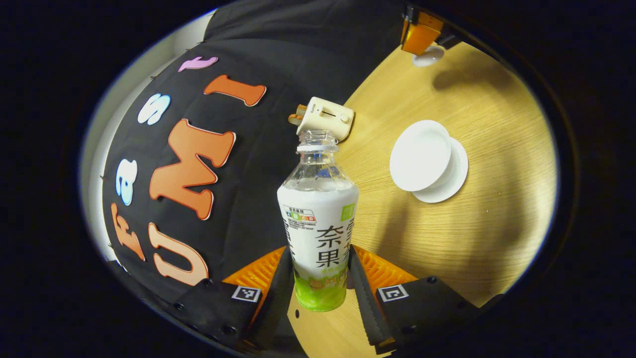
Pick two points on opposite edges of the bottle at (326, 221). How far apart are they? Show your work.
Actual span ~ 5.0 cm
Edge pixels: (282, 215), (352, 225)
Span in pixels = sqrt((352 - 282)**2 + (225 - 215)**2) = 71 px
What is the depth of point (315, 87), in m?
0.721
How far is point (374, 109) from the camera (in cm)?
39.9
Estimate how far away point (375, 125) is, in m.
0.378
